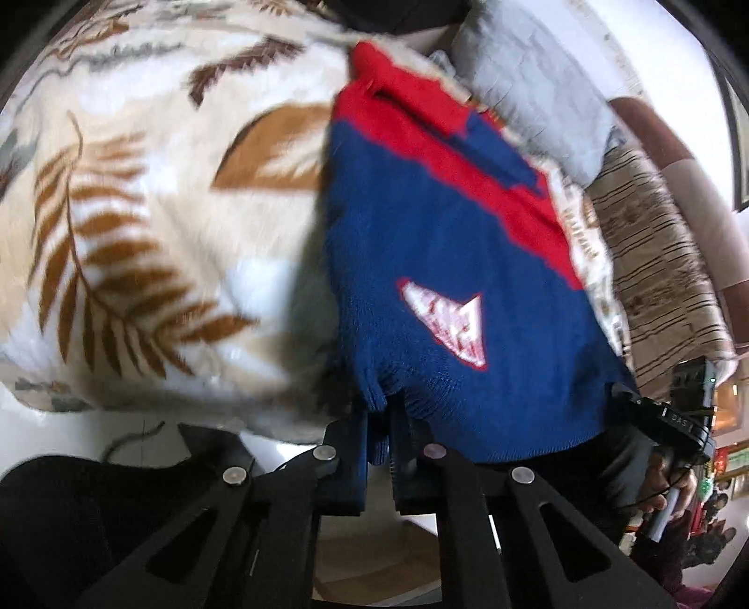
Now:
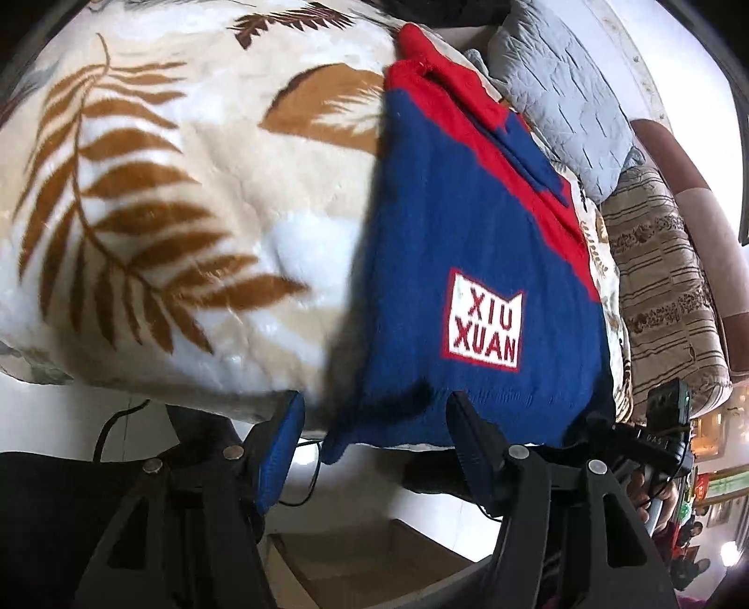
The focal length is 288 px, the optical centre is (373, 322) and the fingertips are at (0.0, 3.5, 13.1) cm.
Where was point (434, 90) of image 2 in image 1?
[382, 110]
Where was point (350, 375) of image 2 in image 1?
[306, 385]
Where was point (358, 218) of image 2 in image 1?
[299, 254]
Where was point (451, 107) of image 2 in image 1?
[402, 123]
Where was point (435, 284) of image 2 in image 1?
[386, 298]
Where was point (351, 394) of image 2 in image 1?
[309, 401]
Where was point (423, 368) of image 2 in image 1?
[383, 374]
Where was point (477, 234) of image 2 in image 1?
[428, 245]
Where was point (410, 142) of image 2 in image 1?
[350, 171]
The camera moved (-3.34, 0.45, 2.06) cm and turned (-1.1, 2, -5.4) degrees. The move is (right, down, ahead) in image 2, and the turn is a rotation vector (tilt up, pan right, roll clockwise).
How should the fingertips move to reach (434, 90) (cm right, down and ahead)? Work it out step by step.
Same point in image 1: (382, 110)
Lens distortion: too large to triangulate
Depth by eye ≈ 18.9 cm
Right of the camera ≈ 5.4 cm
Down from the camera ≈ -20.5 cm
Offset = (right, down, depth) - fingertips = (5.4, -20.5, 18.9) - (0.0, 3.5, 13.1) = (5.4, -24.0, 5.8) cm
Would closing now pinch that exact spot? no
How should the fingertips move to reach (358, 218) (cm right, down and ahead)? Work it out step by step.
Same point in image 1: (299, 254)
Lens distortion: small
Without the rotation = (299, 254) rotated by (1.1, -2, 5.4) degrees = (295, 240)
Parallax in x = 295 - 358 = -63 px
Pixels from centre = 295 - 373 = -78 px
Depth = (focal length * move right - pixels from centre * move ahead) / parallax = (288 * (-3.34) - (-78) * 2.06) / (-63) = (-961.92 - (-160.68)) / (-63) = -801.24 / (-63) = 12.7 cm
Right of the camera ≈ -0.7 cm
Down from the camera ≈ -4.8 cm
Offset = (right, down, depth) - fingertips = (-0.7, -4.8, 12.7) - (0.0, 3.5, 13.1) = (-0.7, -8.3, -0.4) cm
Would closing now pinch that exact spot? no
